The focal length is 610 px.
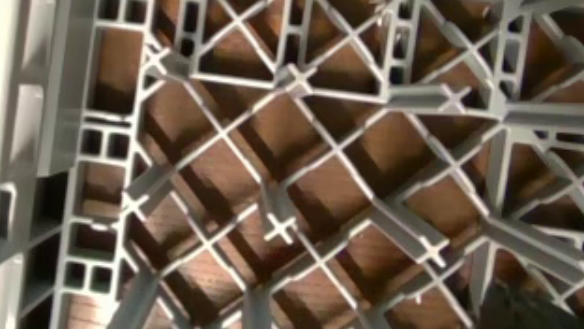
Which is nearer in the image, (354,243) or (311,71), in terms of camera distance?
(311,71)

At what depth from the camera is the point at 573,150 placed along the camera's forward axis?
0.309 metres

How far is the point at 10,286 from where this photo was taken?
0.781 feet

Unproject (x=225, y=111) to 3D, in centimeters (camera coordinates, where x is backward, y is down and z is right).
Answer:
(-30.0, -2.6, -3.3)

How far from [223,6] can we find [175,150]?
7.6 cm

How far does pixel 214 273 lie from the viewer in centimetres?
31.1

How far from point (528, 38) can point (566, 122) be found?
4.2 centimetres

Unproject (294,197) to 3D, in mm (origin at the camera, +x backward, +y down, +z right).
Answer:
(-310, 16, 0)

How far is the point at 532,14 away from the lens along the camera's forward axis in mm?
299

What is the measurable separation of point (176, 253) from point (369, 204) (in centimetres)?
9.9

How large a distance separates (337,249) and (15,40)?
17.5cm

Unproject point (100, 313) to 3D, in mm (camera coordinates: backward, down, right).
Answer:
(-308, 77, -99)

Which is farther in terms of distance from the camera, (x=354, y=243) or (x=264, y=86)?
(x=354, y=243)

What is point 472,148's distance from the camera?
30.0cm

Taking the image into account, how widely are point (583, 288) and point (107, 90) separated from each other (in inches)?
9.66

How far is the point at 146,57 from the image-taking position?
28.7 cm

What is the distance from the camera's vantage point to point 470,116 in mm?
306

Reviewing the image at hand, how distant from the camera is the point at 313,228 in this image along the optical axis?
1.022 ft

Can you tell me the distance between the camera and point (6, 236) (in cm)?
22.4

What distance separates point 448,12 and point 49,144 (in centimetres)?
19.6
